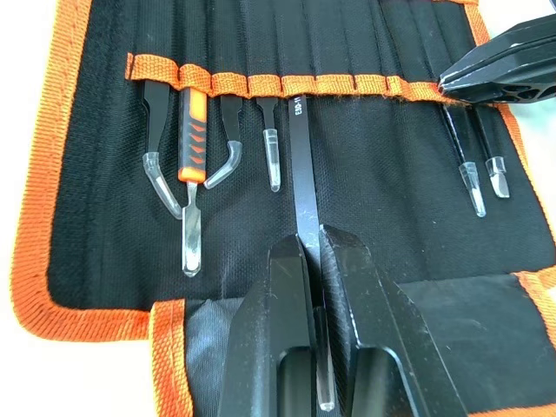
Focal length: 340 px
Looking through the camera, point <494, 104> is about 17.6 centimetres away.
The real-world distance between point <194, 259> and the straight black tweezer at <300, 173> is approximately 5.2 centimetres.
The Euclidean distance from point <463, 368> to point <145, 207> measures 13.0 centimetres.
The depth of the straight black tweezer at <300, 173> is 13.5 centimetres.
